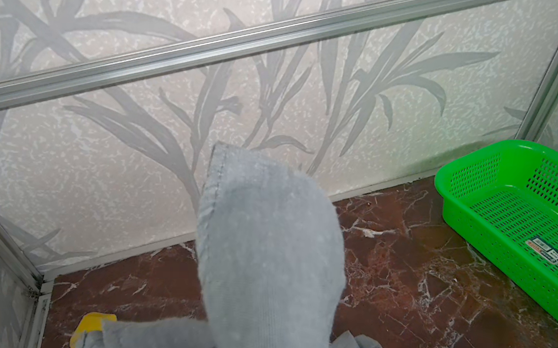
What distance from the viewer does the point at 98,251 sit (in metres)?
0.715

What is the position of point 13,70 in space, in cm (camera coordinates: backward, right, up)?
(-45.5, -39.7, 14.5)

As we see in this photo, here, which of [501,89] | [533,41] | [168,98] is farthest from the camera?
[501,89]

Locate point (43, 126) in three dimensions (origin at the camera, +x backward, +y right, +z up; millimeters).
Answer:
(-517, -396, 75)

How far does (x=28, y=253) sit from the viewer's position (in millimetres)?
653

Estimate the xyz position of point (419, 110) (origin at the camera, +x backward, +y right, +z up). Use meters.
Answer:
(-0.782, 0.297, 0.128)

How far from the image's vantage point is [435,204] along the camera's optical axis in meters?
0.790

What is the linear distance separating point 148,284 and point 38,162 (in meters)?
0.299

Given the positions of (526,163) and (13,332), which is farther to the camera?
(526,163)

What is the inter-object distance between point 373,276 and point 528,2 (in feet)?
1.841

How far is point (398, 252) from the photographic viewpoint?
0.703 m

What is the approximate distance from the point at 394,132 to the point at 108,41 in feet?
1.995

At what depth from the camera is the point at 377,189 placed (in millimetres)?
831

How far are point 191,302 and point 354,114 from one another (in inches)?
19.01

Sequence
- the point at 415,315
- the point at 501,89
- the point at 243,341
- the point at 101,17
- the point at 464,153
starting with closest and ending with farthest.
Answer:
the point at 243,341 < the point at 101,17 < the point at 415,315 < the point at 501,89 < the point at 464,153

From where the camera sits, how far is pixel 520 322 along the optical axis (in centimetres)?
60.3

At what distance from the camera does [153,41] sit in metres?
0.506

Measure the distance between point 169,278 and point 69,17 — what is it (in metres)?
0.468

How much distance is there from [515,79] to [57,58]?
91.0 cm

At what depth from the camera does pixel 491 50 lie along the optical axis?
74.4 centimetres

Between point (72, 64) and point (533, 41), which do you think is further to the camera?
point (533, 41)

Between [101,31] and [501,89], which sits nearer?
[101,31]

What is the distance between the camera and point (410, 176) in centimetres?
87.2
